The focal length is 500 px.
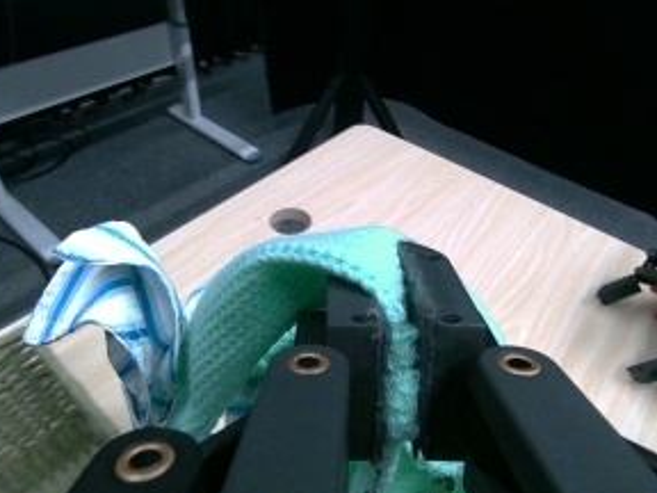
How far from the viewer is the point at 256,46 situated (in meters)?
2.59

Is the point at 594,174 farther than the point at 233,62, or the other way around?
the point at 233,62

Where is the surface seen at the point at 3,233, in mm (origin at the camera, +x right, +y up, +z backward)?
(-998, 38, -1535)

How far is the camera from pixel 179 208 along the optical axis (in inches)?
64.82

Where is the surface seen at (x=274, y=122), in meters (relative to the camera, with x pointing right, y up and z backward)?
(-0.220, 0.514, -2.062)

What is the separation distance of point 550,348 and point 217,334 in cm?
43.2

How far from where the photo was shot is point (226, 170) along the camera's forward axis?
1813 mm

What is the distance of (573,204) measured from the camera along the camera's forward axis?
1.68 metres

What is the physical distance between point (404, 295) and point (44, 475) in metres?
0.39

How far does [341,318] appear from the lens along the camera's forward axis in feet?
0.27

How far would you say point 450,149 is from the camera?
1.90 m

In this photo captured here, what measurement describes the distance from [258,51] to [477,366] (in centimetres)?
271.4

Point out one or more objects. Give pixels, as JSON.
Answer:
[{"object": "towel", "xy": [290, 288]}]

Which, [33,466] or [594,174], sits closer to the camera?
[33,466]

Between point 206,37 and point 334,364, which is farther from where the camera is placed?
point 206,37

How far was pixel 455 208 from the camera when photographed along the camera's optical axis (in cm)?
62.9

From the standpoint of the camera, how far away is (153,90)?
2.21 m

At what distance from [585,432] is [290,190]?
59.9 centimetres
